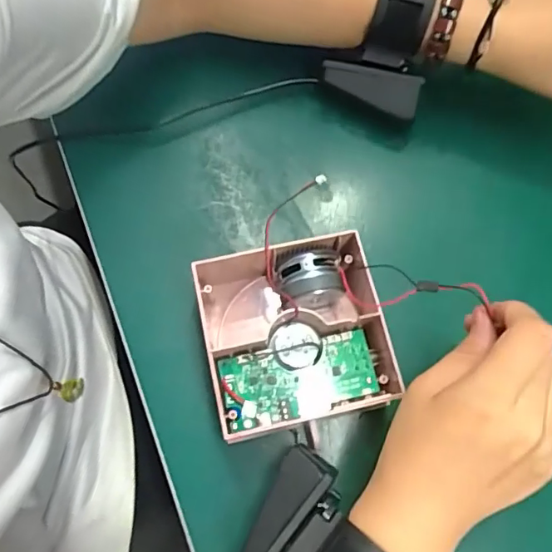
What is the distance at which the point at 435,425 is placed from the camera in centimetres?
23.0

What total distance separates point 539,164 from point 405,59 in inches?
5.01

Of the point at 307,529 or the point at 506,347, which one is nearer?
the point at 506,347

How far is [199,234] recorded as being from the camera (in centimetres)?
35.7

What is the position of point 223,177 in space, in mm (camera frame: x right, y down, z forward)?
(-37, -70, 368)

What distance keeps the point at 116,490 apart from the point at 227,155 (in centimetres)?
31.0

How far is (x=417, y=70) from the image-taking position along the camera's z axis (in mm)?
344

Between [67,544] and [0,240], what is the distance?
29.0 centimetres

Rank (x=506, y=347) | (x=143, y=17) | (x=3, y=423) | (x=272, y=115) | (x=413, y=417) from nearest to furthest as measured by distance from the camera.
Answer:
1. (x=506, y=347)
2. (x=413, y=417)
3. (x=3, y=423)
4. (x=143, y=17)
5. (x=272, y=115)

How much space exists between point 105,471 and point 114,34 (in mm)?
354

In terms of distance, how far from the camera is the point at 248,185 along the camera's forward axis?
1.213 ft

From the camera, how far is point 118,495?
0.461 metres

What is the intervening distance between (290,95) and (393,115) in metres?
0.075

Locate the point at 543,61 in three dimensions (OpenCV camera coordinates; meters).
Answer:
(0.162, -0.130, 0.315)

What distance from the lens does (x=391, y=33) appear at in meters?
0.330

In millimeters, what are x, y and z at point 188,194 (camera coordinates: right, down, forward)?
(-61, -56, 362)

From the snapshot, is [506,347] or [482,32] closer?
[506,347]

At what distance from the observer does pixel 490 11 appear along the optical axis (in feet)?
1.024

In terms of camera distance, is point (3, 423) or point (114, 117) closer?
point (3, 423)

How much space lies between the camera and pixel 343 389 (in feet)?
0.967

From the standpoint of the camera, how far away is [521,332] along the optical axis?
21.9 centimetres

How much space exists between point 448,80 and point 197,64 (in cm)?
17.3

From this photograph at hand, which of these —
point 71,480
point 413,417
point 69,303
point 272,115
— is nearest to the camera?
point 413,417
